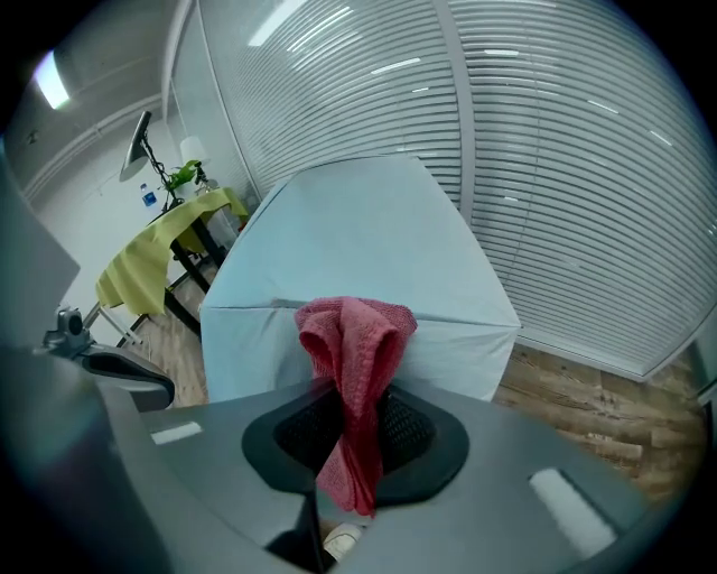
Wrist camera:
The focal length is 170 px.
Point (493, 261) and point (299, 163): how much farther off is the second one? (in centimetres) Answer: 17.5 centimeters
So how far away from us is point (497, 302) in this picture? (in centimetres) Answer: 13.8 centimeters
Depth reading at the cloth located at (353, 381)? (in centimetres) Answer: 8.1 centimeters
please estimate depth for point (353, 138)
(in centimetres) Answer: 46.2 centimeters
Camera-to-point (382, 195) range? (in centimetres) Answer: 21.4 centimeters
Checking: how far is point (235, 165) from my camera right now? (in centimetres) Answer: 88.9 centimeters
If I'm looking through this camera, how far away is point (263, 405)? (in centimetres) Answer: 5.2 centimeters
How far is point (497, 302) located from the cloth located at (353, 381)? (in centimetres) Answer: 15.3 centimeters
